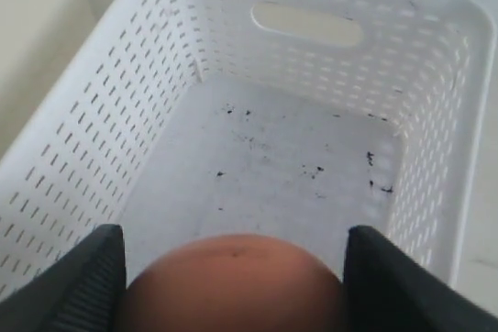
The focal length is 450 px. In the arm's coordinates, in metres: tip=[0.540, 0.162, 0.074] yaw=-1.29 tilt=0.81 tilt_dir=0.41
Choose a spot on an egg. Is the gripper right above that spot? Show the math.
Egg: pixel (236, 302)
Where the gripper would land: (239, 259)
Gap right in the picture: about 0.001 m
Gap up in the picture: about -0.013 m
Picture right, in the arm's axes = (cos(yaw), sin(yaw)) = (cos(-1.29), sin(-1.29)) = (0.277, -0.961)
Picture up, in the arm's axes = (-sin(yaw), cos(yaw)) = (0.961, 0.277)
Move = gap right * picture right + gap up * picture up = 0.001 * (0.277, -0.961) + (-0.013) * (0.961, 0.277) = (-0.012, -0.005) m
Goal = tip + move = (0.540, 0.162) + (-0.012, -0.005) = (0.528, 0.157) m
Distance to move = sqrt((-0.012)^2 + (-0.005)^2) = 0.013 m
Lined up (within 0.02 m)? 0.013 < 0.02, so yes
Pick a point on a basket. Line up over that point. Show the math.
Basket: pixel (215, 109)
Where the gripper would land: (239, 259)
Gap right in the picture: about -0.025 m
Gap up in the picture: about 0.104 m
Picture right, in the arm's axes = (cos(yaw), sin(yaw)) = (cos(-1.29), sin(-1.29)) = (0.277, -0.961)
Picture up, in the arm's axes = (-sin(yaw), cos(yaw)) = (0.961, 0.277)
Move = gap right * picture right + gap up * picture up = -0.025 * (0.277, -0.961) + 0.104 * (0.961, 0.277) = (0.093, 0.053) m
Goal = tip + move = (0.540, 0.162) + (0.093, 0.053) = (0.633, 0.215) m
Distance to move = sqrt(0.093^2 + 0.053^2) = 0.107 m
Lined up before moving (within 0.02 m)? 0.107 >= 0.02, so no
